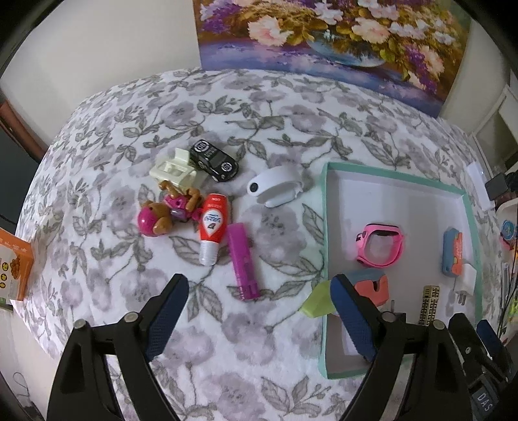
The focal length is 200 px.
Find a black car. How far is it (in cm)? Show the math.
Pixel: (214, 159)
Edges: (205, 172), (221, 149)
Apparent span = √((221 − 205)² + (172 − 149)²) = 28 px
True span ≈ 3.4 cm
Depth = focal length × true span / apparent span = 200 × 3.4 / 28 = 24.3 cm
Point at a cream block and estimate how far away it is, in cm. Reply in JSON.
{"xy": [175, 170], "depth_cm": 22.0}
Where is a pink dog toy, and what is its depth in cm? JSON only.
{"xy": [168, 210], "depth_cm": 20.3}
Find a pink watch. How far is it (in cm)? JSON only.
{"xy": [381, 245], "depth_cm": 20.4}
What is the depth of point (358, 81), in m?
0.311
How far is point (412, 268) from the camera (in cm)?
19.3
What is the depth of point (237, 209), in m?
0.228
